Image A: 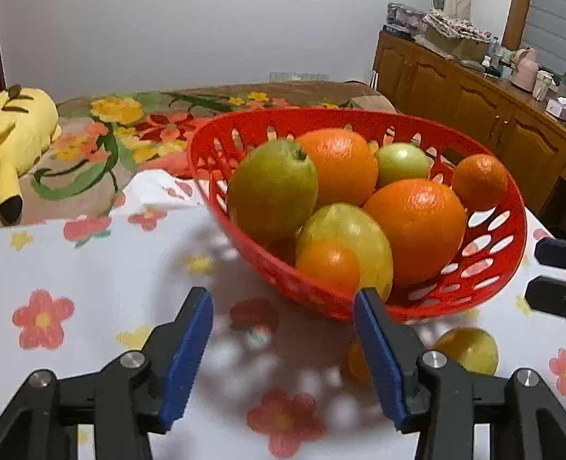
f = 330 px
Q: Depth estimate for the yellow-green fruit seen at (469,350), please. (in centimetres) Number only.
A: 16.9
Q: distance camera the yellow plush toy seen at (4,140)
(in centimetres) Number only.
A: 56.0
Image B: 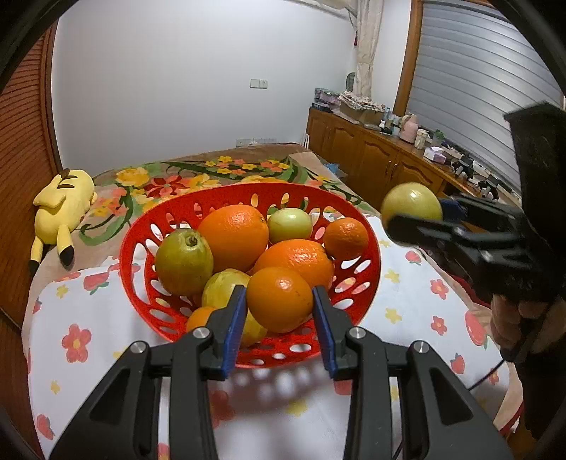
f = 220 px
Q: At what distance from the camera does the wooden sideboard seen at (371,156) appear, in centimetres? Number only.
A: 149.7
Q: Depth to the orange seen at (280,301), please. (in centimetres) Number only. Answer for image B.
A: 10.2
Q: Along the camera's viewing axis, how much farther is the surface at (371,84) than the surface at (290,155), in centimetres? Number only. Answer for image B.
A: 30.3
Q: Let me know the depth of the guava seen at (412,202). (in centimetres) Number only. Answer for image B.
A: 12.7
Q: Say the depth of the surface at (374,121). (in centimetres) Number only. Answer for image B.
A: 151.4
